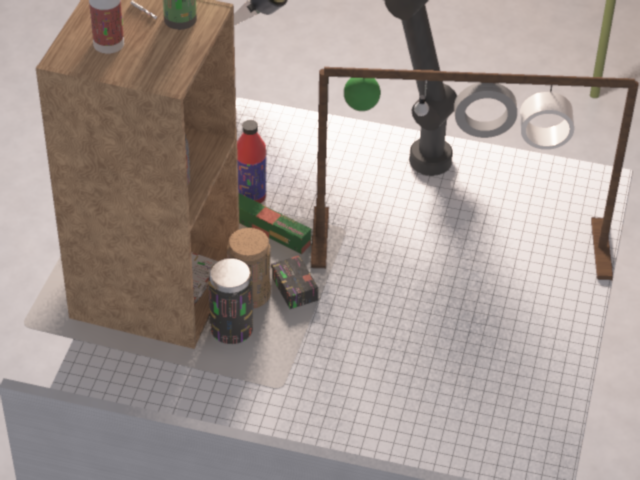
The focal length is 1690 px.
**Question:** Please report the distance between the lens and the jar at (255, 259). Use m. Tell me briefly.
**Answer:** About 3.04 meters.

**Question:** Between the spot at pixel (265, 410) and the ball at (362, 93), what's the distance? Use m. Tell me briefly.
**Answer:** 0.58 meters

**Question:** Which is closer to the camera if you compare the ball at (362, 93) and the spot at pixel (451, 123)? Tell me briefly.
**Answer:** The ball at (362, 93) is nearer.

